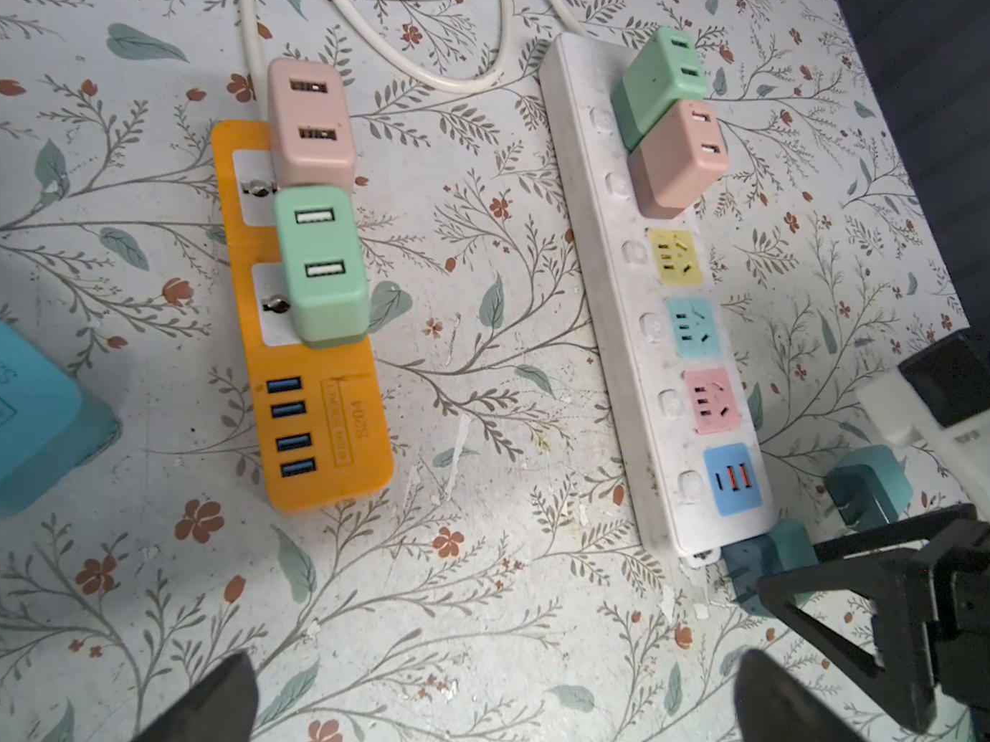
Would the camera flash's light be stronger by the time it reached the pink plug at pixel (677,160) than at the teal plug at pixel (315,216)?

No.

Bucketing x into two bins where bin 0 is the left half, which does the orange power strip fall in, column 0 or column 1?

Column 0.

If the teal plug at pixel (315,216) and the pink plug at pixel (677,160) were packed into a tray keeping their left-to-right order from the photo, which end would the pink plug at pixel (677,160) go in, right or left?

Right.

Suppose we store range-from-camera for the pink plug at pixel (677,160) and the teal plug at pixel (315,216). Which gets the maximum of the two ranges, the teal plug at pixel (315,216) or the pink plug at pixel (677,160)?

The pink plug.

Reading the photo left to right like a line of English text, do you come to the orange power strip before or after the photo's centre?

Before.

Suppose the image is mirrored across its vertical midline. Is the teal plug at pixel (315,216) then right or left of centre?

Right.

